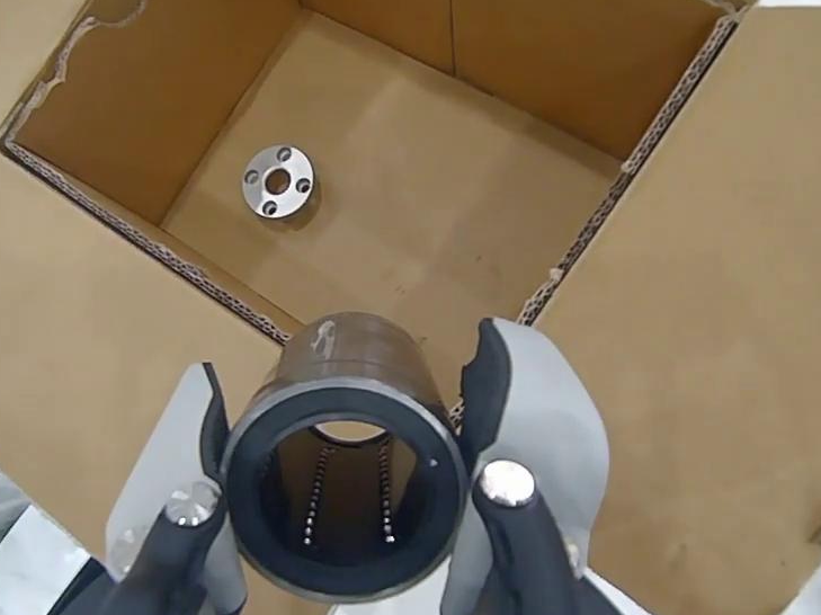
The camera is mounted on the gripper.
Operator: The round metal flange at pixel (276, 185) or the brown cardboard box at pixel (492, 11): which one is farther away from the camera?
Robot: Looks like the round metal flange.
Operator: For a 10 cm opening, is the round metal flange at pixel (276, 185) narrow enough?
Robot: yes
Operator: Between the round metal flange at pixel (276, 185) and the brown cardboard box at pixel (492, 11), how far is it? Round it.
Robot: About 7 in, straight-line.
